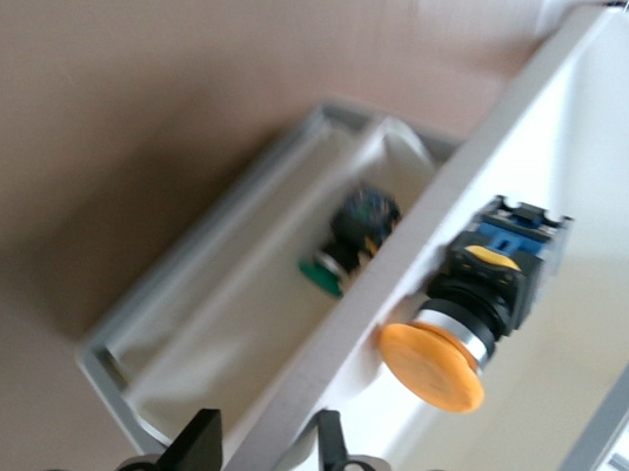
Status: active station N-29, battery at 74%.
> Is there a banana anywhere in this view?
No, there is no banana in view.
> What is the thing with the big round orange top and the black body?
A push-button switch
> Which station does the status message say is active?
The active station is N-29.
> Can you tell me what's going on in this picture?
Two push-button switches, one with an orange cap and one with a green cap, sit in separate light-coloured bins on a brownish surface, with dark gripper fingers at the bottom edge.
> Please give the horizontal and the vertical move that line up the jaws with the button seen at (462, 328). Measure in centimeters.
6.5 centimetres right and 4.2 centimetres up.
